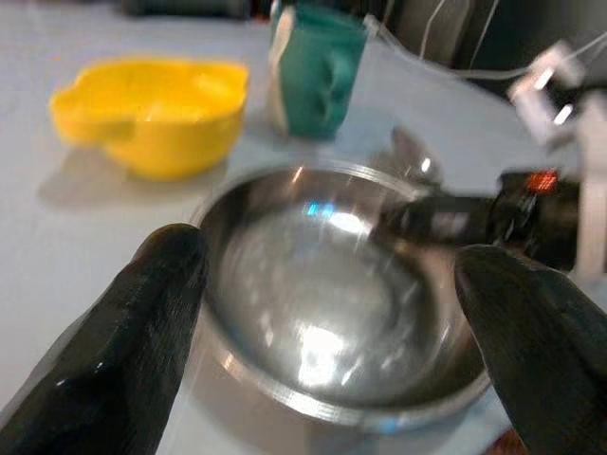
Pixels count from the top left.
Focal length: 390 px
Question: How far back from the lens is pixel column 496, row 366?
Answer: 82 millimeters.

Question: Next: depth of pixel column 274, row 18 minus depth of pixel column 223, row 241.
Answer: 108 millimeters.

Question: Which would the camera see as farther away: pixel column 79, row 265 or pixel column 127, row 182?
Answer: Pixel column 127, row 182.

